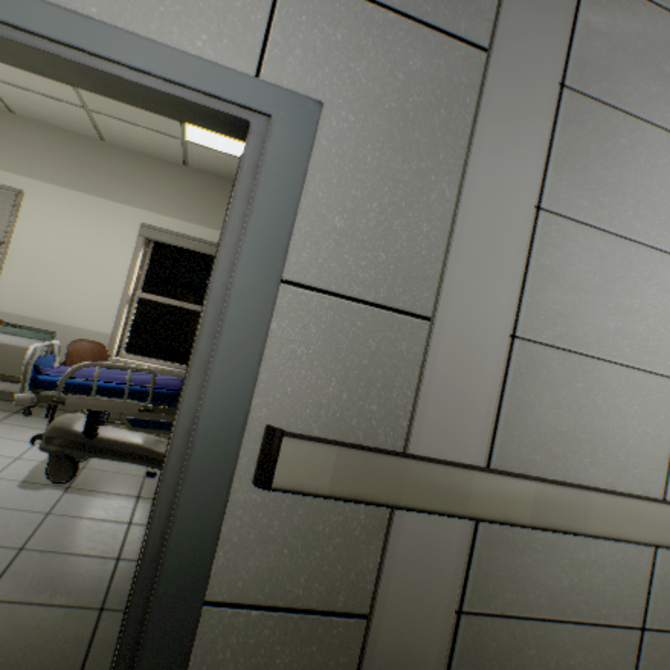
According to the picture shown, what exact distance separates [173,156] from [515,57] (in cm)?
504

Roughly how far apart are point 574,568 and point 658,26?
216 centimetres

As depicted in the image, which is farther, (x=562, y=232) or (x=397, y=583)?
(x=562, y=232)

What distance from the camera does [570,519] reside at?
1.81 meters

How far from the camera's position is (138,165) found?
237 inches

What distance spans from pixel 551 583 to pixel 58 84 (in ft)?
17.8

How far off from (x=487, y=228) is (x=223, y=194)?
17.2 feet

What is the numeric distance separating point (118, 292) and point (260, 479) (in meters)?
5.23

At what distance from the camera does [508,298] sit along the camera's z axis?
1.74 meters

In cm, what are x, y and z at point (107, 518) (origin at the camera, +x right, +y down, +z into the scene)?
(-152, 121, 334)

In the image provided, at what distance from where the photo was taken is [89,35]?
1.34m

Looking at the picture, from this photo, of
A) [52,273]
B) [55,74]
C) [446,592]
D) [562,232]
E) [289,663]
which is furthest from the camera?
[52,273]

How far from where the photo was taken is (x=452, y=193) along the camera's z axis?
5.57ft

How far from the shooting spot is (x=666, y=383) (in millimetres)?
1973

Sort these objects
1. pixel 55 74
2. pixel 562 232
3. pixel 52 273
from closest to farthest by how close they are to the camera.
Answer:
pixel 55 74 → pixel 562 232 → pixel 52 273

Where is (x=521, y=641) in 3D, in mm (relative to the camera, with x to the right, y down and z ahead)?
(667, 1090, 1821)

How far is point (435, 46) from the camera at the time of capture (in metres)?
1.66

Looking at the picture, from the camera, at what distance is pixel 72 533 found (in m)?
3.02

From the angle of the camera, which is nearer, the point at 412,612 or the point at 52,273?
the point at 412,612

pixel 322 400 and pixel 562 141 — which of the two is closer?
pixel 322 400

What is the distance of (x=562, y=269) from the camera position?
5.98ft

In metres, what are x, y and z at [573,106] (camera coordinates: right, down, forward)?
(0.91, -0.88, 1.82)

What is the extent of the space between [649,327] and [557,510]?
2.66ft
